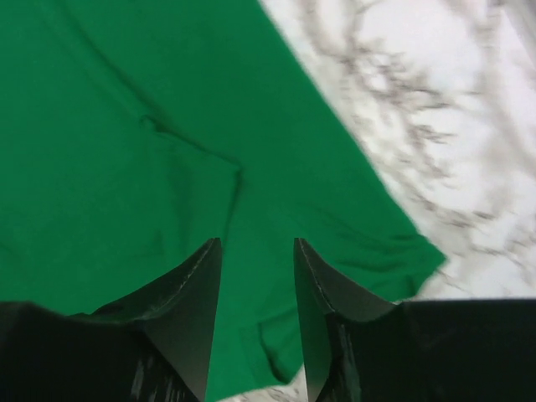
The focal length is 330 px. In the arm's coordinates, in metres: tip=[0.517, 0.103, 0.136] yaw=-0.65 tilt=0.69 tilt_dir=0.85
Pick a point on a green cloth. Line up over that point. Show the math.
Green cloth: at (166, 127)
Going straight down, the gripper lands at: (254, 201)
Error right in the image ≈ -0.066 m
Error up in the image ≈ 0.059 m
Image right, in the arm's axes = (cos(yaw), sin(yaw)) = (cos(-0.65), sin(-0.65)) = (0.796, -0.605)
Image up, in the arm's axes = (-sin(yaw), cos(yaw)) = (0.605, 0.796)
Move = error right * image right + error up * image up = -0.066 * (0.796, -0.605) + 0.059 * (0.605, 0.796) = (-0.017, 0.087) m
Goal = tip + move = (0.517, 0.103) + (-0.017, 0.087) = (0.500, 0.190) m
Distance to move = sqrt((-0.017)^2 + 0.087^2) = 0.089 m
Lined up already (within 0.02 m)? 0.089 >= 0.02, so no
